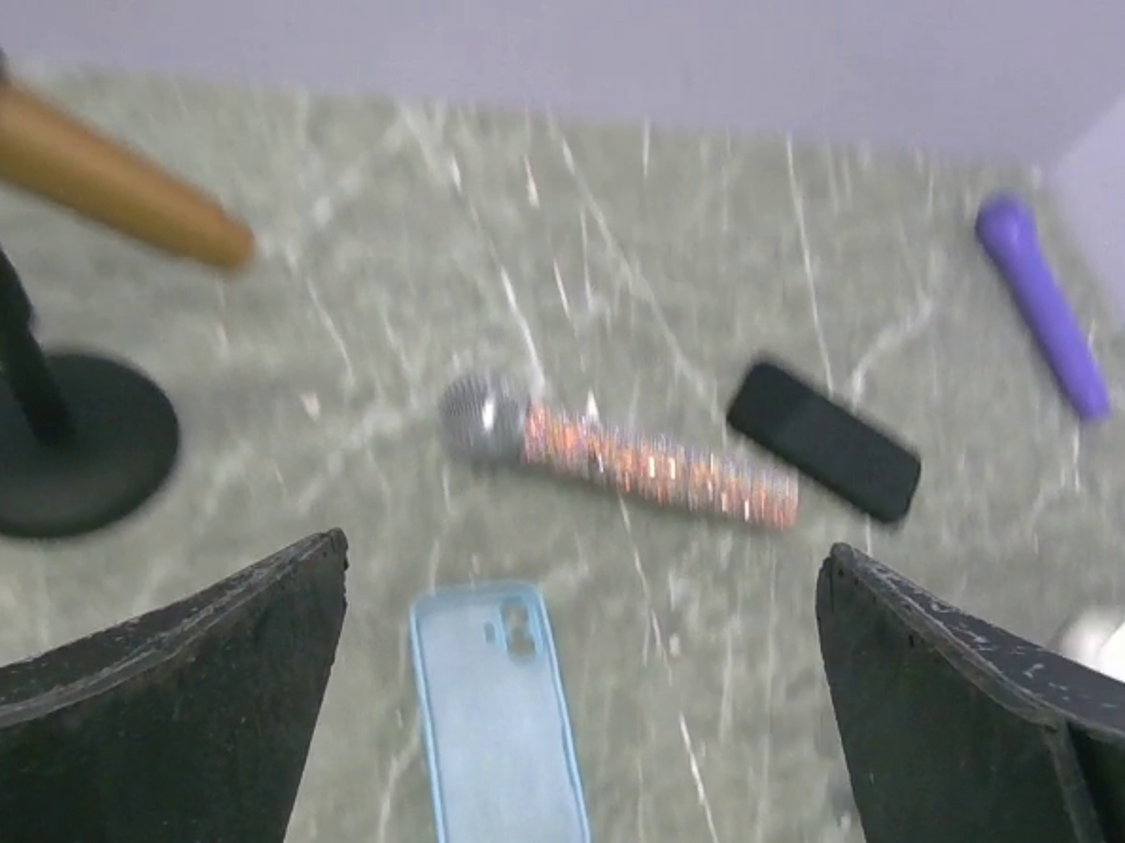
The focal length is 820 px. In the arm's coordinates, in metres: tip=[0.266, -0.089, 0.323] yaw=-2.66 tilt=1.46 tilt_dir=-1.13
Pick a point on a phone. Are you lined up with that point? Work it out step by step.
Phone: at (496, 726)
Spot straight below the gripper: (385, 811)
Error right in the picture: about 0.050 m
Error up in the picture: about 0.044 m
Picture right, in the arm's axes = (cos(yaw), sin(yaw)) = (cos(-2.66), sin(-2.66)) = (-0.886, -0.463)
Picture up, in the arm's axes = (-sin(yaw), cos(yaw)) = (0.463, -0.886)
Move = error right * picture right + error up * picture up = 0.050 * (-0.886, -0.463) + 0.044 * (0.463, -0.886) = (-0.024, -0.062) m
Goal = tip + move = (0.266, -0.089) + (-0.024, -0.062) = (0.242, -0.151) m
Length of the move = sqrt((-0.024)^2 + (-0.062)^2) = 0.066 m
Lined up (within 0.02 m)? 0.066 >= 0.02, so no
